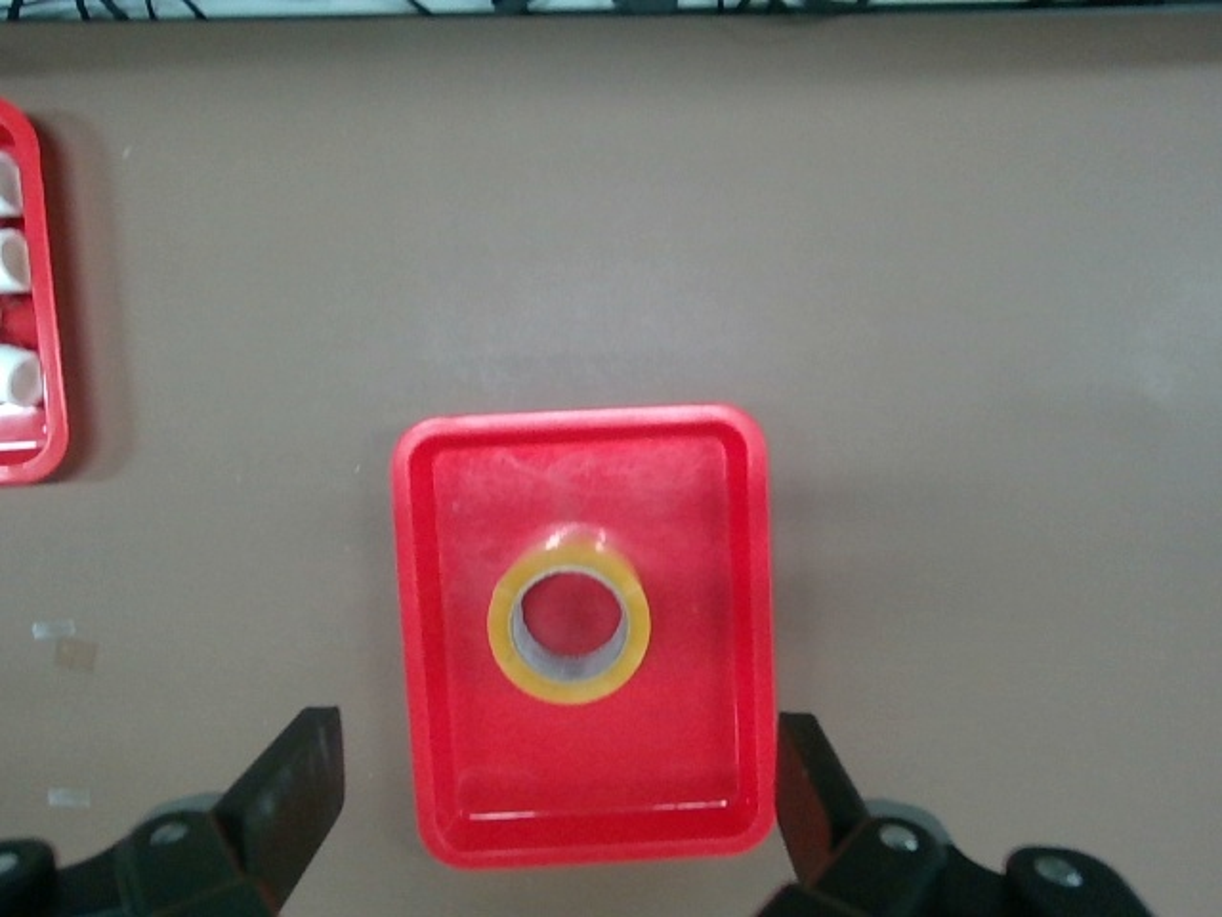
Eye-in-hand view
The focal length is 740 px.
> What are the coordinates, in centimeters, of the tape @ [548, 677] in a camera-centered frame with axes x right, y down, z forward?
-4.6, 14.9, 51.1
